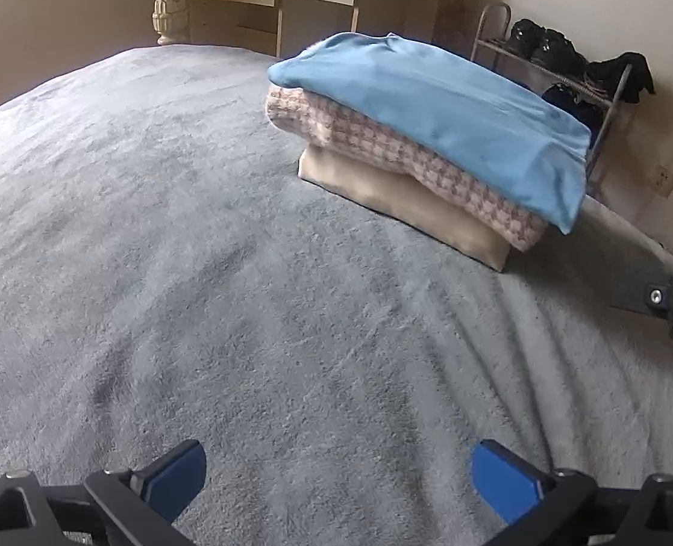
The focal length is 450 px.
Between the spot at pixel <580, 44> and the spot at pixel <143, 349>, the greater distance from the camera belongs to the spot at pixel <580, 44>.
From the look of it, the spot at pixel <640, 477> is 0.234 m from the camera.
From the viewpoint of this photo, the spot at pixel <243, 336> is 0.322 m away.
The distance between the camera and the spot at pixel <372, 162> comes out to 0.396 m.
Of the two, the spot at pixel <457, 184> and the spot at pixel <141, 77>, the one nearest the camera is the spot at pixel <457, 184>.
